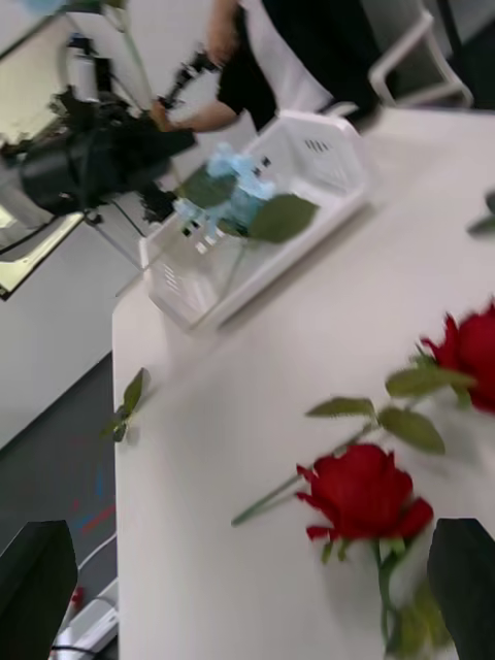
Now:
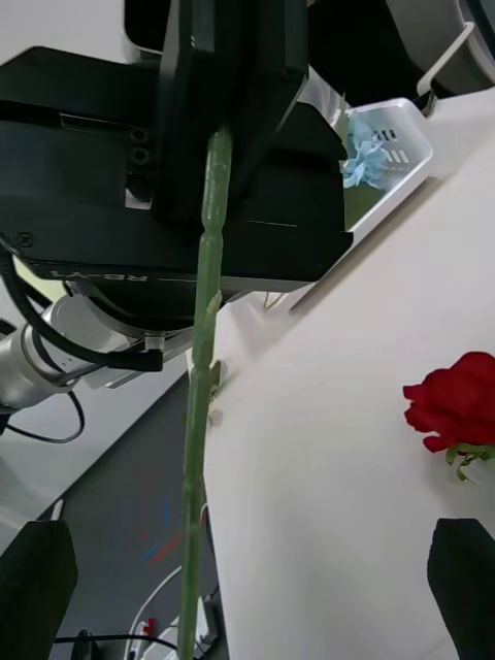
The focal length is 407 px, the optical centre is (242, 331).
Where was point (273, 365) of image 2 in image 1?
[194, 388]
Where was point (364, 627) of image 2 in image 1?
out of view
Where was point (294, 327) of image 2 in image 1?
[218, 347]
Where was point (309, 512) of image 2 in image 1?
[208, 566]
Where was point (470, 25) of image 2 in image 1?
[429, 18]
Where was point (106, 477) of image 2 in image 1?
[39, 443]
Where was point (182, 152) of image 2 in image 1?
moved
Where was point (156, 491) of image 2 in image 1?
[90, 460]
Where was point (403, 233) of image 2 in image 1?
[333, 263]
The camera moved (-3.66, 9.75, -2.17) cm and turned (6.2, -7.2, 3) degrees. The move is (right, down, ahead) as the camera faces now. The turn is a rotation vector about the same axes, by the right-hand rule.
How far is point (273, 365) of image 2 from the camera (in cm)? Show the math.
In image 1: (194, 388)
Lens distortion: small
Corrected for the turn = (194, 388) rotated by (-6.2, 7.2, -3) degrees = (249, 434)
Shift in y = 434 − 365 = 69 px
Pixels from centre = 434 − 331 = 103 px
Depth = (focal length × move down − pixels from centre × move ahead) / shift = (407 × 9.75 − 103 × (-2.17)) / 69 = (3968.25 − (-223.51)) / 69 = 4191.76 / 69 = 60.8 cm
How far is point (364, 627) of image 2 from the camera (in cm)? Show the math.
In image 1: out of view, so can't triangulate
Estimated depth ≈ 28.9 cm
